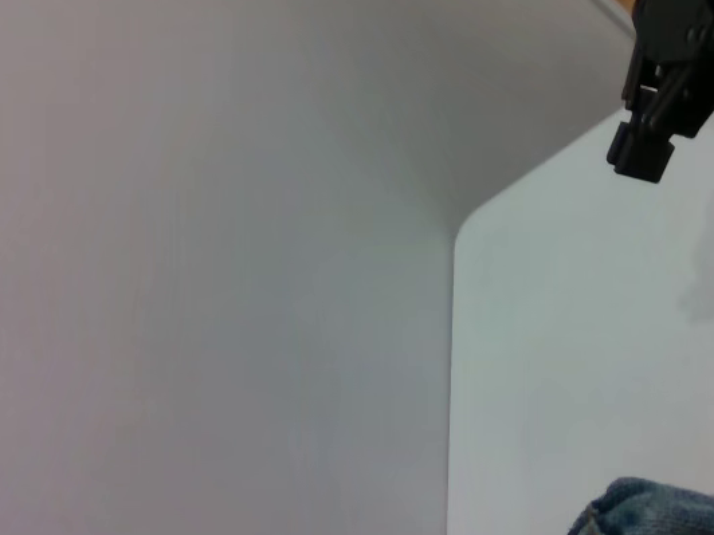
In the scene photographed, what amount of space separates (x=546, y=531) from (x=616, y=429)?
6.8 centimetres

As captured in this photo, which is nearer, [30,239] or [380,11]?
[30,239]

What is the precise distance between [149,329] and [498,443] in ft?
0.736

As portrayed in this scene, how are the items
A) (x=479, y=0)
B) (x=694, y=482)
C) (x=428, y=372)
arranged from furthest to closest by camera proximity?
(x=479, y=0)
(x=428, y=372)
(x=694, y=482)

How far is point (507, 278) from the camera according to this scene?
577 mm

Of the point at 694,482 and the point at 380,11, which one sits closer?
the point at 694,482

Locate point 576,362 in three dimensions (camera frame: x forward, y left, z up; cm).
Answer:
(48.8, -13.1, -5.7)

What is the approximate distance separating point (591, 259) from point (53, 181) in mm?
323

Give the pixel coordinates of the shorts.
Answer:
(695,528)

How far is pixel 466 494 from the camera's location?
51.5 cm

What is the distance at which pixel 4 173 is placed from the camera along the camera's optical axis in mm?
435

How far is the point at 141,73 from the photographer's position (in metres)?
0.520

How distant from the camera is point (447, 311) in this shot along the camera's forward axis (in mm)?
599

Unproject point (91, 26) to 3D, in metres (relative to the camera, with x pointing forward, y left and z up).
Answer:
(0.513, 0.165, 0.151)

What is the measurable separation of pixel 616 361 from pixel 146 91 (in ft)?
1.074

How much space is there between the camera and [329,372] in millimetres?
507

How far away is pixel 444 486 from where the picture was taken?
1.723 feet

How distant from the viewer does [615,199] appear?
20.59 inches
